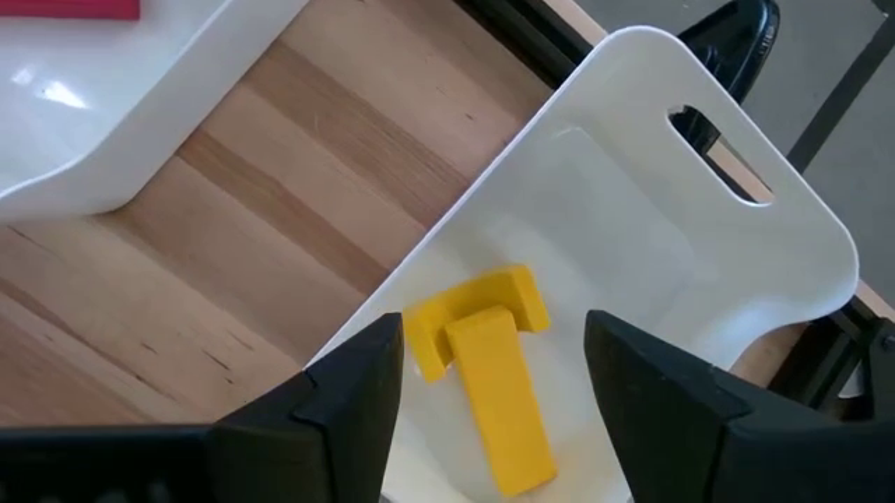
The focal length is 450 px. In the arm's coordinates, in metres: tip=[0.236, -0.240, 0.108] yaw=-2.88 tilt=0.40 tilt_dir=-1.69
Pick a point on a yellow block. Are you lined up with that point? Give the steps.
Yellow block: pixel (483, 336)
Going straight down, the gripper lands at: (443, 295)
Offset right in the picture ≈ 0.017 m
Offset up in the picture ≈ -0.018 m
Picture right, in the arm's axes = (cos(yaw), sin(yaw)) = (cos(-2.88), sin(-2.88)) = (-0.966, -0.259)
Picture up, in the arm's axes = (-sin(yaw), cos(yaw)) = (0.259, -0.966)
Move = offset right × picture right + offset up × picture up = 0.017 × (-0.966, -0.259) + (-0.018) × (0.259, -0.966) = (-0.021, 0.013) m
Goal = tip + move = (0.236, -0.240) + (-0.021, 0.013) = (0.215, -0.227) m
Distance to move = √((-0.021)² + 0.013²) = 0.025 m
Lined up (within 0.02 m)? 0.025 ≥ 0.02, so no
